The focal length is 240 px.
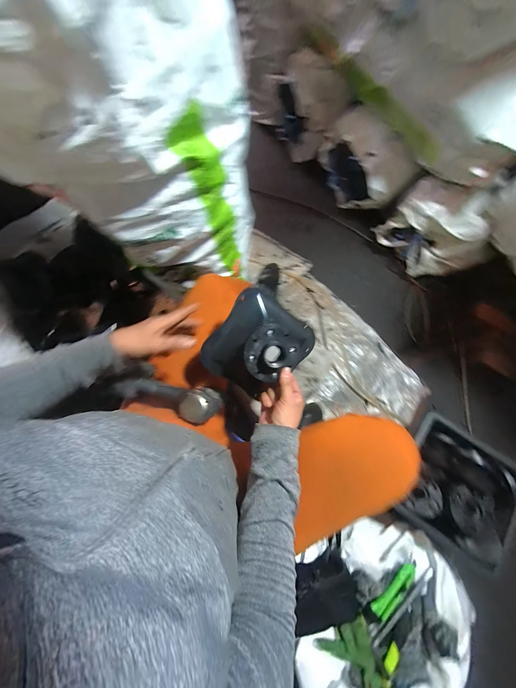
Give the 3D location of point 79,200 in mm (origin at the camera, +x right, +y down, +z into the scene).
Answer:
(-320, -259, 429)

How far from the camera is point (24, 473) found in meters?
0.176

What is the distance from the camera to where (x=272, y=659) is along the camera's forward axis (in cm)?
22.7

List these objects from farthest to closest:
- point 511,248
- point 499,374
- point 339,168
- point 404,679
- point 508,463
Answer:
point 339,168, point 499,374, point 511,248, point 508,463, point 404,679

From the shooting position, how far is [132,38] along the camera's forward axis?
0.898ft

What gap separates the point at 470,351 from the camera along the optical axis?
0.949m

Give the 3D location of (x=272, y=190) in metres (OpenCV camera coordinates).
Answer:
(0.078, -0.829, 1.286)

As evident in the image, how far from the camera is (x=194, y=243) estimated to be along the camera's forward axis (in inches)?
21.35

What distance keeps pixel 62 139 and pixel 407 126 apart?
3.274 feet

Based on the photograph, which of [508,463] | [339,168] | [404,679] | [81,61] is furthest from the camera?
[339,168]

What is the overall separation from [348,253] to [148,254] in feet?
2.756

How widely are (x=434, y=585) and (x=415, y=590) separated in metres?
0.045

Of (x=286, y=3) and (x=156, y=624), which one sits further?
(x=286, y=3)

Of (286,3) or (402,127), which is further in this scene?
(286,3)

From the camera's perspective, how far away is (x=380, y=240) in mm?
985

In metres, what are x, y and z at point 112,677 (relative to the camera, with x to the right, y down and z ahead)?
(-0.070, 0.161, 0.115)

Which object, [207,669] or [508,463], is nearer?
[207,669]

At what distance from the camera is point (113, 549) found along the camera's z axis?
0.176 m

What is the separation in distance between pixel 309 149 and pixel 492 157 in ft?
2.407

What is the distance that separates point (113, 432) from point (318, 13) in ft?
4.948

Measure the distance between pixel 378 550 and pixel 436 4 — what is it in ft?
3.864

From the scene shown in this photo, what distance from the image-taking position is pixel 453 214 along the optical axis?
2.624 ft

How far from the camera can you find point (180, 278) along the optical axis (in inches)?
27.00
